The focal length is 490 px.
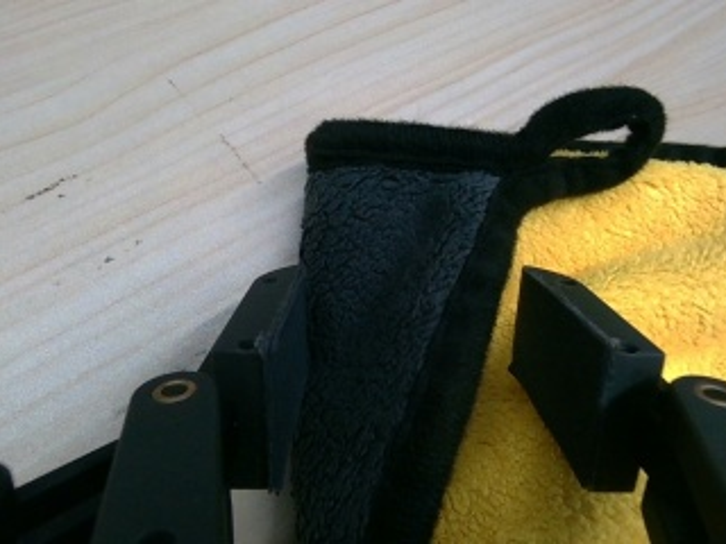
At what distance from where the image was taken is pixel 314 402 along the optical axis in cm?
8.8

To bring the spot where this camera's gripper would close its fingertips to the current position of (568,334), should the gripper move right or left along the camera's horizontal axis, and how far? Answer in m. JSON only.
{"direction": "right", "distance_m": 0.021}

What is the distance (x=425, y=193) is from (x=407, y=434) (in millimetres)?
50

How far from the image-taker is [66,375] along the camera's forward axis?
0.106 meters

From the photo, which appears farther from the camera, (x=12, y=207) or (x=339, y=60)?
(x=339, y=60)

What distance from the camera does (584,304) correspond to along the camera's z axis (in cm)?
7.8

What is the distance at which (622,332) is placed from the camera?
7.1cm

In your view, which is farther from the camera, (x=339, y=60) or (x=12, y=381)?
(x=339, y=60)

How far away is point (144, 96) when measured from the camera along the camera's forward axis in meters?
0.141

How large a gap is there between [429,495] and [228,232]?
0.080m

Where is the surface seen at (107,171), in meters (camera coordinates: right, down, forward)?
(-0.067, -0.026, 0.129)

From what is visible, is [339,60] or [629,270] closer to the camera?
[629,270]

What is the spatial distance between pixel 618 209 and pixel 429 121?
66mm

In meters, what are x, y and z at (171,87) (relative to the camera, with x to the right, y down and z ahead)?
(-0.056, -0.054, 0.144)

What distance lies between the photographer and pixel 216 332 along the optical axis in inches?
4.49

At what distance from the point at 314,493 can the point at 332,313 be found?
3.1 centimetres

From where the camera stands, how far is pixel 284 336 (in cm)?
7.6

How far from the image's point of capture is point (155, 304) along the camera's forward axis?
0.115m

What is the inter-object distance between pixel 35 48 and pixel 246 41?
0.199 ft

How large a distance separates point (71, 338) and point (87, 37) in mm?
96

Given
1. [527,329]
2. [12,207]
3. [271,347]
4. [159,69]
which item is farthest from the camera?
[159,69]

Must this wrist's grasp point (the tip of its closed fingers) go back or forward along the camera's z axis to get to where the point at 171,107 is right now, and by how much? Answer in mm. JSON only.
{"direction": "forward", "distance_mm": 28}

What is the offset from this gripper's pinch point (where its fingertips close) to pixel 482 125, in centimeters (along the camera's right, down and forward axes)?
(2.6, -5.3, 3.9)

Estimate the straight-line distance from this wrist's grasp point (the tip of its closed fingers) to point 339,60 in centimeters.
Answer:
8.9

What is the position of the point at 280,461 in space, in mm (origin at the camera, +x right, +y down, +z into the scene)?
(-12, 28, 74)

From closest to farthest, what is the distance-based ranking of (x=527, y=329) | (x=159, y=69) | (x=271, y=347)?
(x=271, y=347) → (x=527, y=329) → (x=159, y=69)

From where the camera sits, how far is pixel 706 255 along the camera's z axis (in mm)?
96
